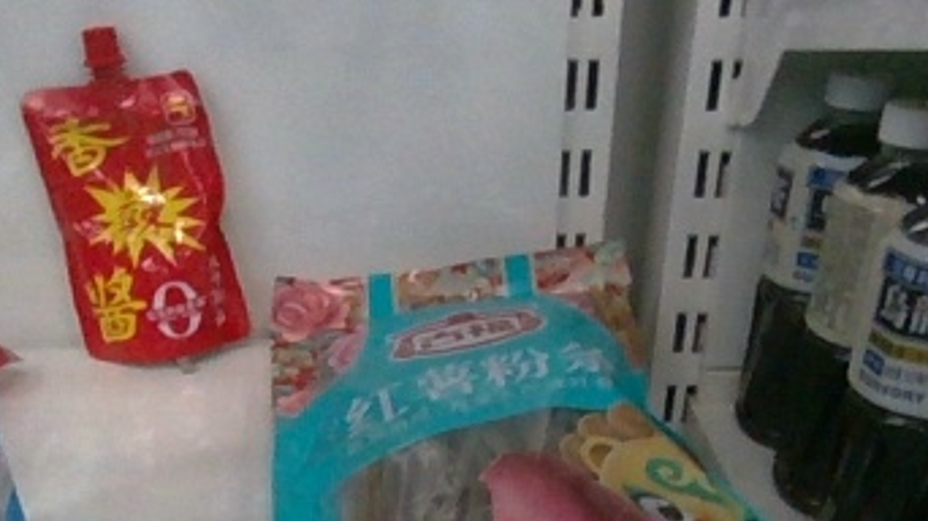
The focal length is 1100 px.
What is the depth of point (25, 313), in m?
0.633
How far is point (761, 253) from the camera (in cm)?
64.3
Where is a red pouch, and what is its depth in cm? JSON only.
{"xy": [120, 142], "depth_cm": 57.6}
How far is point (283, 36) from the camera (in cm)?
56.8
